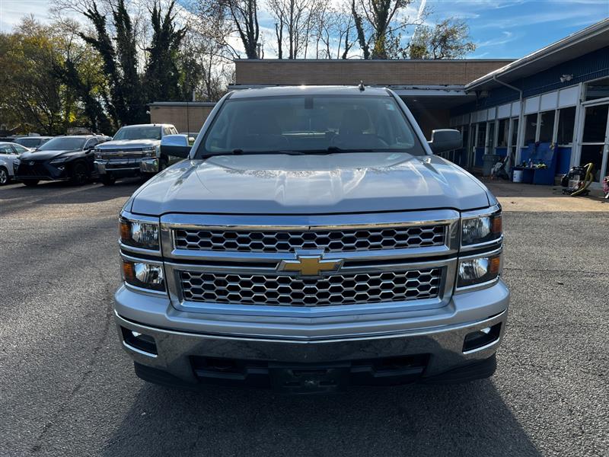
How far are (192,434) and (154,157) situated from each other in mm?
12242

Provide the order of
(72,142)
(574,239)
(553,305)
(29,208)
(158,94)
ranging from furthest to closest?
(158,94) → (72,142) → (29,208) → (574,239) → (553,305)

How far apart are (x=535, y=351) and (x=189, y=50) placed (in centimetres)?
4372

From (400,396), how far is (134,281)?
65.6 inches

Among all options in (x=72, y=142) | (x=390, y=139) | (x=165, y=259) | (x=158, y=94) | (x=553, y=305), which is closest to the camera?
(x=165, y=259)

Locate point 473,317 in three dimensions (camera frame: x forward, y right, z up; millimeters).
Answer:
(2084, 785, -413)

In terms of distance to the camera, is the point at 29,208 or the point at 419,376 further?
the point at 29,208

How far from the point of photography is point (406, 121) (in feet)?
11.7

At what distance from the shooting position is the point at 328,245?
201 cm

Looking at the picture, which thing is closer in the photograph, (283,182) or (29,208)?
(283,182)

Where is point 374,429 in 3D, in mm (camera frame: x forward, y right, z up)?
(2395, 377, -1073)

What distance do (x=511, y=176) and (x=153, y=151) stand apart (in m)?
12.3

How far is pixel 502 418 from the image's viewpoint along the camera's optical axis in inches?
97.2

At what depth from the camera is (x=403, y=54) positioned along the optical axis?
35.9m

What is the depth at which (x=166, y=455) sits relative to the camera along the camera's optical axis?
221cm

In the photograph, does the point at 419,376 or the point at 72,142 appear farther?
the point at 72,142

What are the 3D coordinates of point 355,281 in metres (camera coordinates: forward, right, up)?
(2.06, 0.23, -0.24)

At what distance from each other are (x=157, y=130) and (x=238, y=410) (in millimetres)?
13754

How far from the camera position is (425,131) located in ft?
93.1

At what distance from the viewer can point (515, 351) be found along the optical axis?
3.22 metres

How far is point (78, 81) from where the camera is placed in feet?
122

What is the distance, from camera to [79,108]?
4309cm

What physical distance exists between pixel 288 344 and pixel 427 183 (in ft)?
3.47
